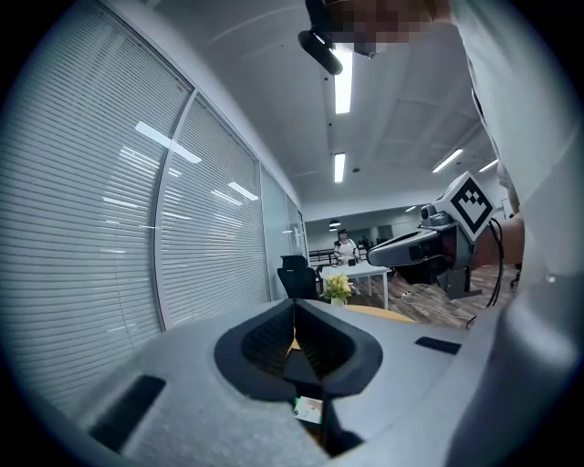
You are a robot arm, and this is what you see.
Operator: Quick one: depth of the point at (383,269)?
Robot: ~1.78 m
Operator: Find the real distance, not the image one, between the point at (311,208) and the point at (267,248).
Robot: ~3.28 m
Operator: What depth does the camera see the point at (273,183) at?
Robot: ~2.09 m
